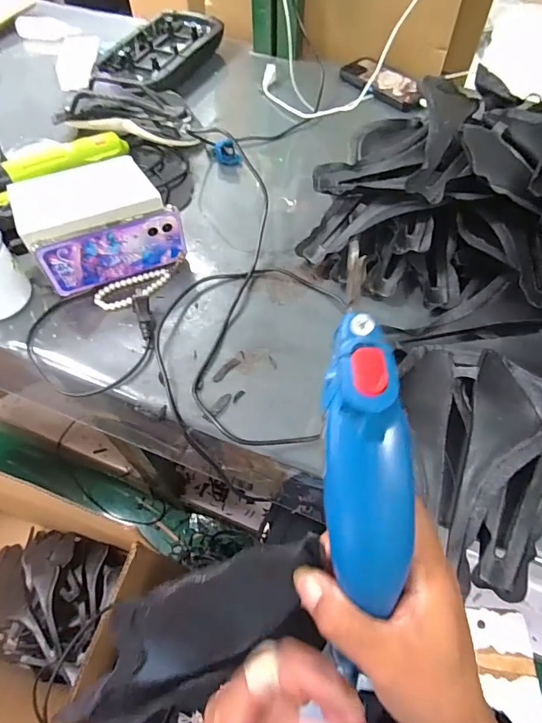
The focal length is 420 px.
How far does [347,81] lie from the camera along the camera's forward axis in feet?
2.71

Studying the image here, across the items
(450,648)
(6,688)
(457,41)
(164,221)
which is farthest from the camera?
(6,688)

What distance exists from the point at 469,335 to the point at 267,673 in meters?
0.40

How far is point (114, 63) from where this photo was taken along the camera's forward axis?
2.603ft

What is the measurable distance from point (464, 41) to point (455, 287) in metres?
0.64

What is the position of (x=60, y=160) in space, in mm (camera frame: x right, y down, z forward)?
(-292, -278, 607)

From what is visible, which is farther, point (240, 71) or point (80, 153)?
point (240, 71)

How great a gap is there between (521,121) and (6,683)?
145.3cm

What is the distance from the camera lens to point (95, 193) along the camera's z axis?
0.51 meters

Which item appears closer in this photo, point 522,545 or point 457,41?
point 522,545

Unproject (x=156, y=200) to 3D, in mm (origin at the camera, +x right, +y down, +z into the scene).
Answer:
(-133, -186, 504)

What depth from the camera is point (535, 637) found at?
904mm

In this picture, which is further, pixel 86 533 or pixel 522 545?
pixel 86 533

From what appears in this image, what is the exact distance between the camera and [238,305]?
1.724 feet

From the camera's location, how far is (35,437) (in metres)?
1.30

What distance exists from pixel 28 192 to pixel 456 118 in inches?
20.17

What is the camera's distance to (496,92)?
53.3cm

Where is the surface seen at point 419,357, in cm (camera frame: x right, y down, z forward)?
(15.9, -0.3, 45.3)

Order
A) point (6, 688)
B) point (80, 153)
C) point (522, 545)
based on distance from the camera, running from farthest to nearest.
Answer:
point (6, 688)
point (80, 153)
point (522, 545)

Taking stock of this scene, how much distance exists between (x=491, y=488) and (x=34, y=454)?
4.413ft

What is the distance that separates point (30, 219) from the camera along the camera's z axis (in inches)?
19.02

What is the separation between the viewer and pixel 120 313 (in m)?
0.52

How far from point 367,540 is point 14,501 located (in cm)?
118.8
